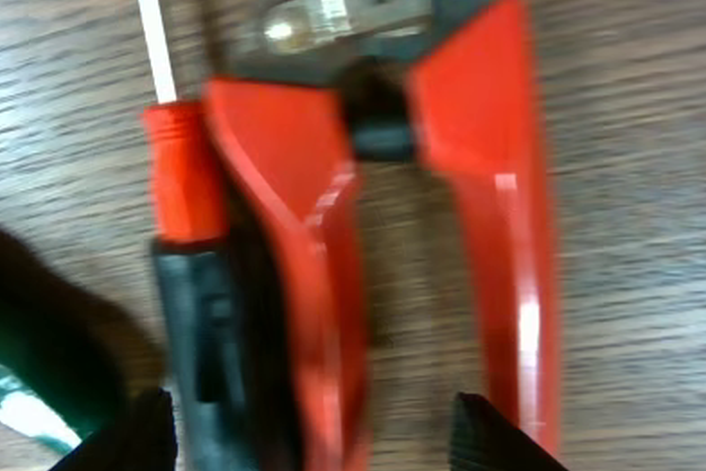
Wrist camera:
The off-center distance of the screwdriver at (35, 362) from the gripper centerline is 5 cm left.
